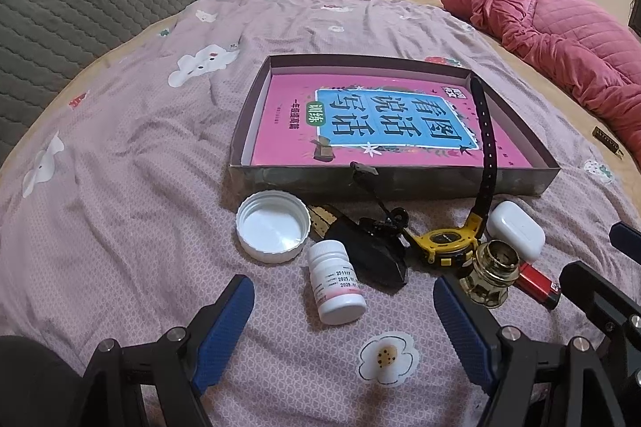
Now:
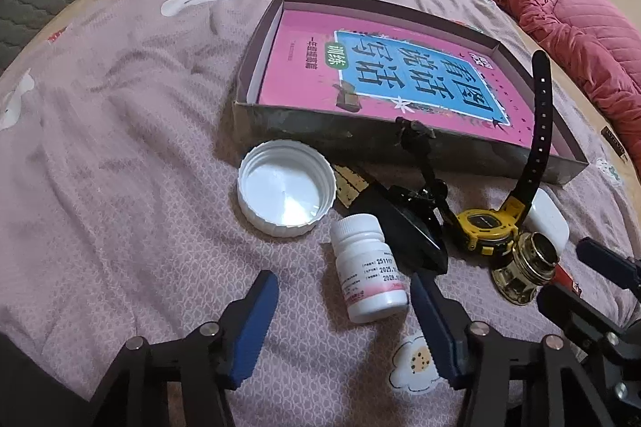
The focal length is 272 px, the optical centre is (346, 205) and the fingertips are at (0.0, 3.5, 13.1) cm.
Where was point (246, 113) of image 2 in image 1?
[239, 173]
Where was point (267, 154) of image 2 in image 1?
[258, 202]
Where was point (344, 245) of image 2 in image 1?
[315, 264]
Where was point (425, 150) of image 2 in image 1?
[371, 185]
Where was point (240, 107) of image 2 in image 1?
[234, 168]
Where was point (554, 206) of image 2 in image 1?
[526, 216]
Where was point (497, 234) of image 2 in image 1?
[456, 246]
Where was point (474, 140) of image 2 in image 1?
[439, 169]
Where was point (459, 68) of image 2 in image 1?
[430, 105]
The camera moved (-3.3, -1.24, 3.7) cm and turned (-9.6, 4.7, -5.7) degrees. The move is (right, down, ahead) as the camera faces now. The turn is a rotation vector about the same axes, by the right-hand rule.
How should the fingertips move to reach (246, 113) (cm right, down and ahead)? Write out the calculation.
Match in image 1: (239, 173)
Lens distortion: small
Corrected for the turn = (239, 173) rotated by (9.6, -4.7, 5.7) degrees = (214, 111)
Shift in x = 214 - 246 = -32 px
Pixels from centre = 214 - 346 = -132 px
Depth = (focal length * move right - pixels from centre * move ahead) / shift = (272 * (-3.3) - (-132) * 3.7) / (-32) = (-897.6 - (-488.4)) / (-32) = -409.2 / (-32) = 12.8 cm
Right of the camera ≈ -5.1 cm
Down from the camera ≈ -4.7 cm
From the fingertips = (right, down, depth) - fingertips = (-5.1, -4.7, 12.8) - (0.0, 3.5, 13.1) = (-5.1, -8.2, -0.3) cm
Is that point where the fingertips would close? no
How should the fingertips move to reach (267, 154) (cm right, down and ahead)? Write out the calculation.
Match in image 1: (258, 202)
Lens distortion: small
Corrected for the turn = (258, 202) rotated by (9.6, -4.7, 5.7) degrees = (234, 145)
Shift in x = 234 - 267 = -33 px
Pixels from centre = 234 - 346 = -112 px
Depth = (focal length * move right - pixels from centre * move ahead) / shift = (272 * (-3.3) - (-112) * 3.7) / (-33) = (-897.6 - (-414.4)) / (-33) = -483.2 / (-33) = 14.6 cm
Right of the camera = (x - centre x) * depth / focal length = (267 - 346) * 14.6 / 272 = -4.2 cm
Down from the camera = (y - centre y) * depth / focal length = (154 - 205) * 14.6 / 272 = -2.7 cm
From the fingertips = (right, down, depth) - fingertips = (-4.2, -2.7, 14.6) - (0.0, 3.5, 13.1) = (-4.2, -6.2, 1.5) cm
Is that point where the fingertips would close? no
